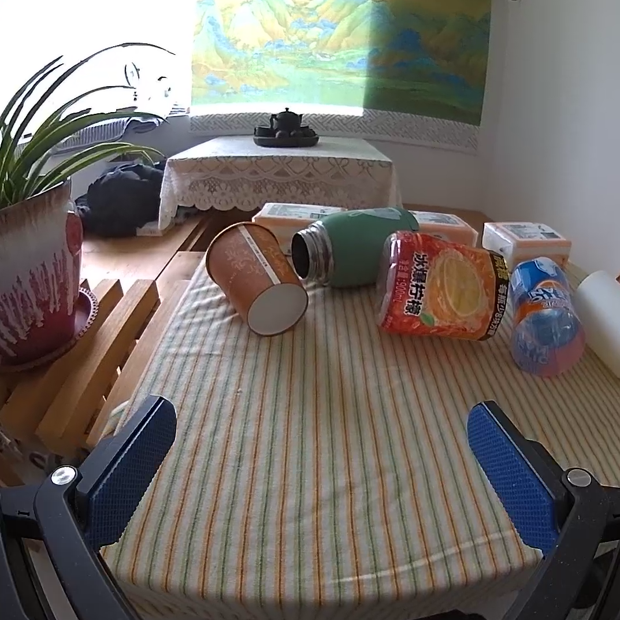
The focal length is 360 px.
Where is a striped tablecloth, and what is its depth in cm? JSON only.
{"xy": [320, 392], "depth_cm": 24.2}
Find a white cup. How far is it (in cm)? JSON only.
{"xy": [615, 323], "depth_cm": 24.4}
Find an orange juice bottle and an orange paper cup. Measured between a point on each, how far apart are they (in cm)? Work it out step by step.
Orange juice bottle: at (441, 288), depth ≈ 25.6 cm
Orange paper cup: at (257, 279), depth ≈ 26.8 cm
Gap in the image plane ≈ 13.9 cm
Depth gap = 26.8 - 25.6 = 1.2 cm
Distance = √(gap in the image plane² + depth gap²) = √(13.9² + 1.2²) = 14.0 cm
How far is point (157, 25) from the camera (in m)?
1.32
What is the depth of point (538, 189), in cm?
131.7
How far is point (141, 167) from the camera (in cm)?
125.8
